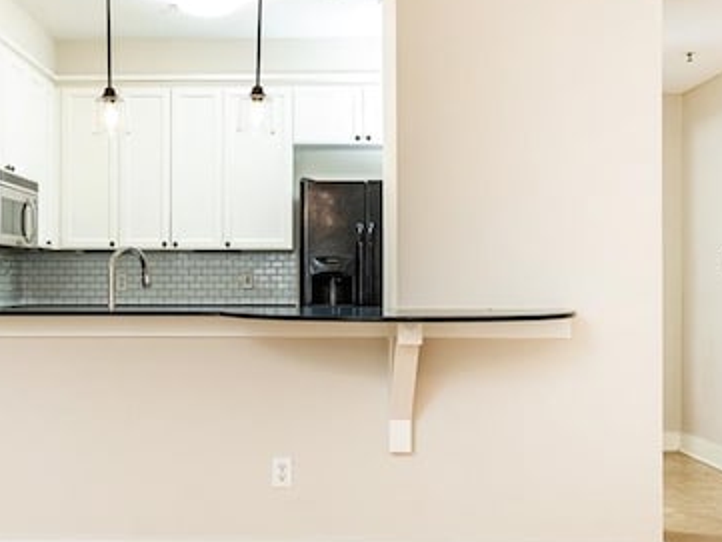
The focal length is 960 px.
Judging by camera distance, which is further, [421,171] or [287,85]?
[287,85]

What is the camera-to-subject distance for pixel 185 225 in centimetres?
588

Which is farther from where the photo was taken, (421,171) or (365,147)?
(365,147)

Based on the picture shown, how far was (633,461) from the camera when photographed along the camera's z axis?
3605 mm

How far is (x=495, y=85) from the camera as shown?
359cm

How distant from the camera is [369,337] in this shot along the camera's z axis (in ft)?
11.6

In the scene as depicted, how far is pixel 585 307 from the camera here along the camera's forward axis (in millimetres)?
3601

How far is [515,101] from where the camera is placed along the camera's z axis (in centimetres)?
359

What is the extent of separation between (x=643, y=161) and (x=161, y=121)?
325 centimetres

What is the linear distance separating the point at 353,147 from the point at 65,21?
6.12 ft

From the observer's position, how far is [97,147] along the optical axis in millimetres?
5871

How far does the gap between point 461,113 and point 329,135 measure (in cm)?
240

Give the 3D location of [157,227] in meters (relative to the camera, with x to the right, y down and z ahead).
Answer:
(-1.26, -0.27, 5.87)

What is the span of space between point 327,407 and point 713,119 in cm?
373

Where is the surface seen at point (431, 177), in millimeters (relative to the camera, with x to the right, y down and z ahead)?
(254, -345, 3565)

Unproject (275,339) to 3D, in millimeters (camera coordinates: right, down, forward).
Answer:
(-319, 251, 3541)

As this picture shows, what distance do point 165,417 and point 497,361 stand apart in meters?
1.24

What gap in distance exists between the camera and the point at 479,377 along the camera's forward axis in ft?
11.8

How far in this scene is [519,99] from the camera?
3.59m

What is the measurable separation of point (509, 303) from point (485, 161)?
1.73ft

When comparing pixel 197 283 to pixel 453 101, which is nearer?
pixel 453 101
